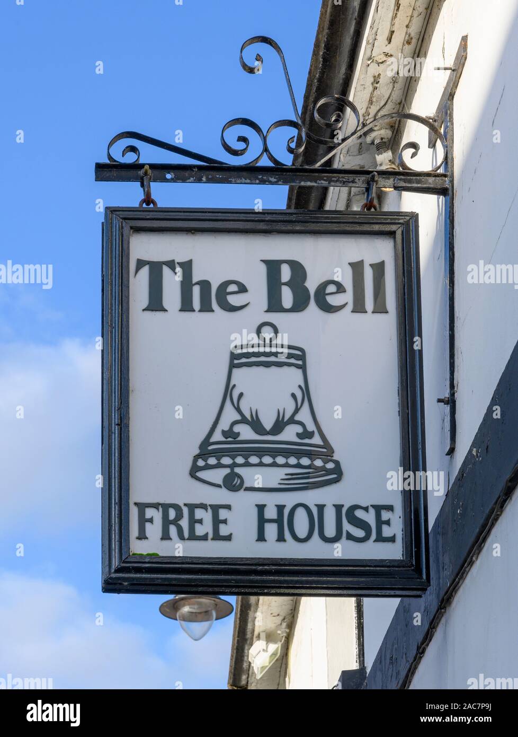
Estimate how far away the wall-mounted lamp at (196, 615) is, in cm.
853.1
